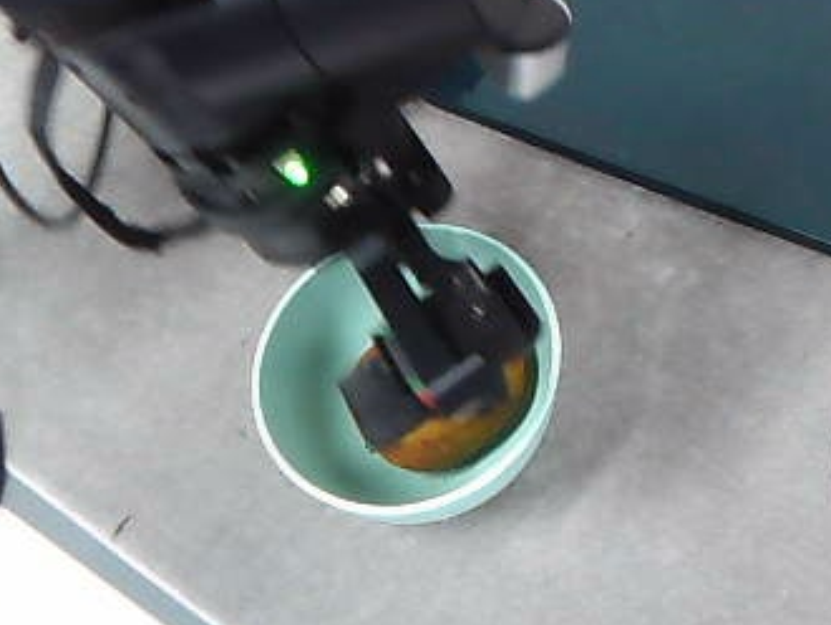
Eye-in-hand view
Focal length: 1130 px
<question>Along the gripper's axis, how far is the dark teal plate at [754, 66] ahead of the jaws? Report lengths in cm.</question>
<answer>Estimated 41.1 centimetres.</answer>
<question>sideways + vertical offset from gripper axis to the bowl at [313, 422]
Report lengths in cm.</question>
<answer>In the gripper's own frame, pointing the fingers straight at the bowl at [313, 422] calls for a shift of 4.3 centimetres left and 18.7 centimetres down.</answer>
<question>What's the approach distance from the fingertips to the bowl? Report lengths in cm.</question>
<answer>Approx. 27.9 centimetres.</answer>
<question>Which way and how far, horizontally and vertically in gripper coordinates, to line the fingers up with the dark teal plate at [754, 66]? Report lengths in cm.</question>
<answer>It's 15.7 centimetres right and 7.9 centimetres down in the gripper's frame.</answer>
